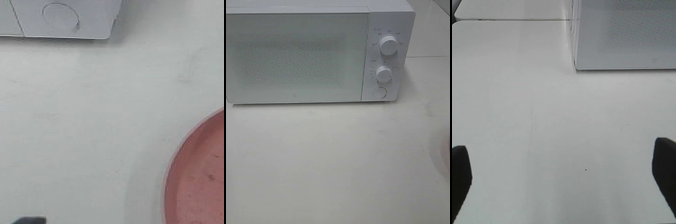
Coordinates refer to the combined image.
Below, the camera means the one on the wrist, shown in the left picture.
- Give me the range from the camera to the pink plate at pixel (x=215, y=223).
- approx. 389 mm
- Is the spot at (x=102, y=37) nearer to the point the photo was taken from than the spot at (x=177, y=169)? Yes or no?
- no
- For this image, is the camera closer to the spot at (x=171, y=49) or not, when compared with the spot at (x=195, y=180)? Yes or no?
- no
- What is the Euclidean distance between the spot at (x=95, y=115) and the pink plate at pixel (x=215, y=223)?
- approx. 163 mm
- From where this photo was taken, how far away is the spot at (x=211, y=159)?
- approx. 425 mm
- How far off is the spot at (x=95, y=115) from whoever took this picture?
- approx. 483 mm
- Camera-to-spot at (x=167, y=45) range?
- approx. 534 mm
